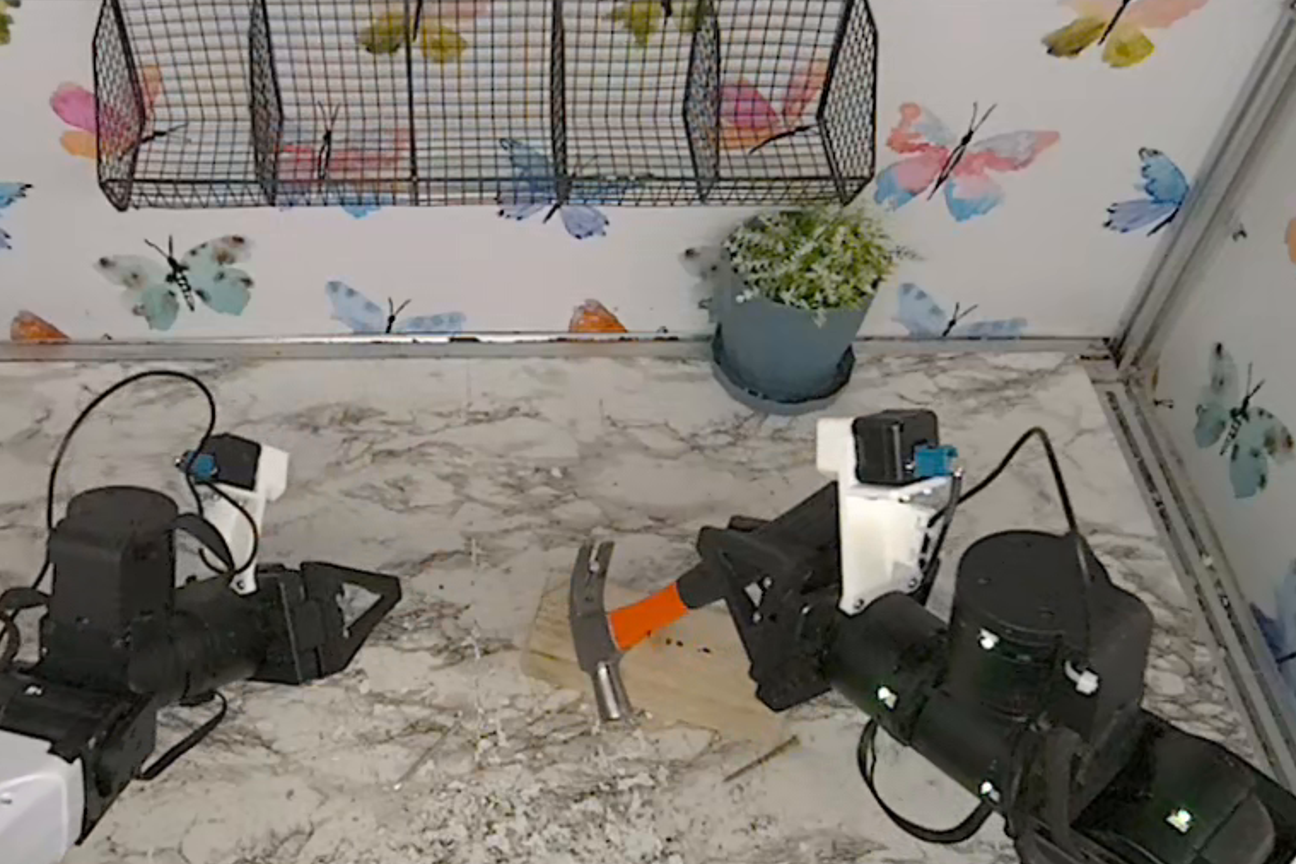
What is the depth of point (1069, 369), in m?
1.225
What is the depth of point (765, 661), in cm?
62.7
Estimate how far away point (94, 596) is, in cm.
64.4
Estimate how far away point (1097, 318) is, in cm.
124.7
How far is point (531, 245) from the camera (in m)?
1.198
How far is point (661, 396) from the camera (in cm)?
120.5
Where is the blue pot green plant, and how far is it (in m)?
(788, 289), 1.099 m
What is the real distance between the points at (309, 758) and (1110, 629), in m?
0.620
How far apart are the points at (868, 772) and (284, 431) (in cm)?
68.1
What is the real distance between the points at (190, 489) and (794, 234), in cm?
61.7
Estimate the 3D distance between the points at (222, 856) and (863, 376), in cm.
72.2
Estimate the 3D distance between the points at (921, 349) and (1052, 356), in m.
0.119
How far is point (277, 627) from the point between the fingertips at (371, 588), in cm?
10.6
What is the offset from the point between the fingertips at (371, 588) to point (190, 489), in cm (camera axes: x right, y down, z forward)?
-9.7, -6.5, -9.3
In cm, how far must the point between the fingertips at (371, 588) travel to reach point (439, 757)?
20.3
